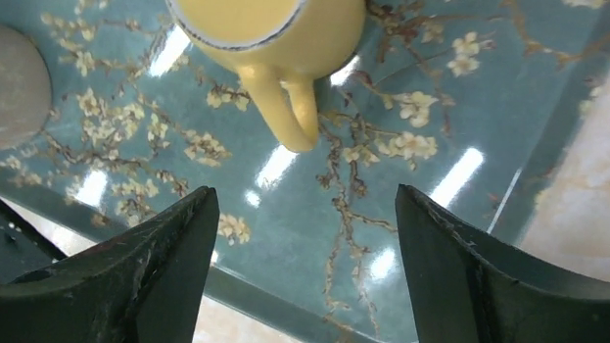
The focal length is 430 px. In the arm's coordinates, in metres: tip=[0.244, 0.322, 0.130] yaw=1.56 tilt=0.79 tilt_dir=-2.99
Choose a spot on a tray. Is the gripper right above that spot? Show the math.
Tray: pixel (491, 45)
Going straight down, the gripper lands at: (339, 154)
Error right in the image ≈ 0.083 m
Error up in the image ≈ 0.063 m
Image right, in the arm's axes = (cos(yaw), sin(yaw)) = (cos(1.56), sin(1.56)) = (0.011, 1.000)
Image up, in the arm's axes = (-sin(yaw), cos(yaw)) = (-1.000, 0.011)
Move = error right × image right + error up × image up = 0.083 × (0.011, 1.000) + 0.063 × (-1.000, 0.011) = (-0.062, 0.084) m
Goal = tip + move = (0.244, 0.322) + (-0.062, 0.084) = (0.182, 0.406) m
Distance to move = √((-0.062)² + 0.084²) = 0.104 m
Lined up (within 0.02 m)? 0.104 ≥ 0.02, so no
